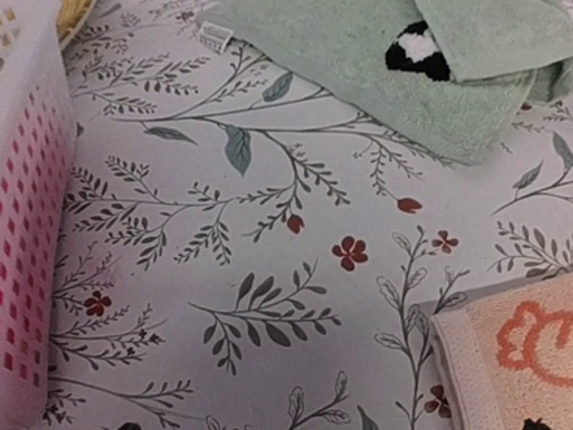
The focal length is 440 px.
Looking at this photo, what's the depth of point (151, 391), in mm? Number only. 179
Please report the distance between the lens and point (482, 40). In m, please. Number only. 0.230
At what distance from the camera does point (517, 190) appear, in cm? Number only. 21.0
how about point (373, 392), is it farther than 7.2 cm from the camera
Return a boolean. True
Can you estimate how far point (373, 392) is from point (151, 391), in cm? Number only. 9.6
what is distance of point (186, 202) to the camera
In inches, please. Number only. 9.2
